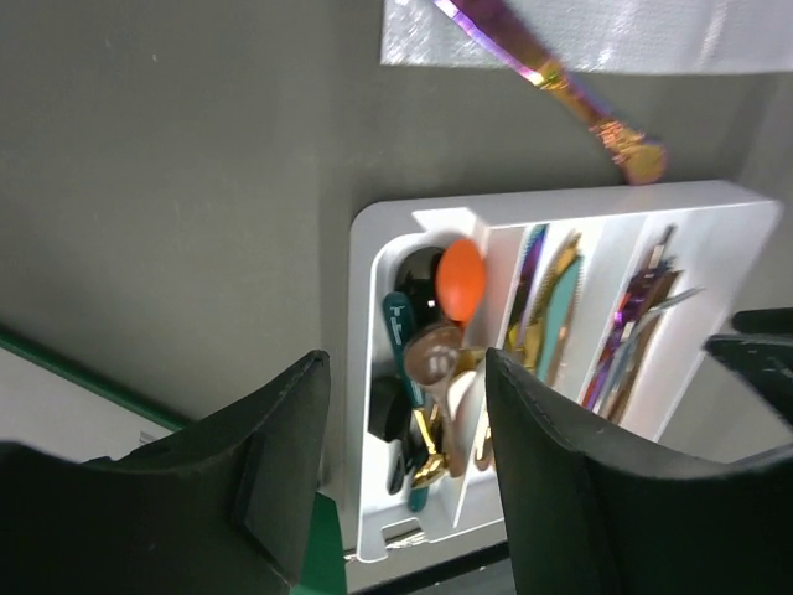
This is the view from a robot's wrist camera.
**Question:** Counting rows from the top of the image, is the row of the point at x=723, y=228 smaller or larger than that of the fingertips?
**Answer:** Smaller

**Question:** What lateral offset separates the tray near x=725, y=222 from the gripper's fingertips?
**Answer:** Right: 21.3 cm

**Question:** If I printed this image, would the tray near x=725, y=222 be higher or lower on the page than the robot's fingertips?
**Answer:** Higher

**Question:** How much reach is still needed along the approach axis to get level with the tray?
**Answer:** Roughly 16.5 cm

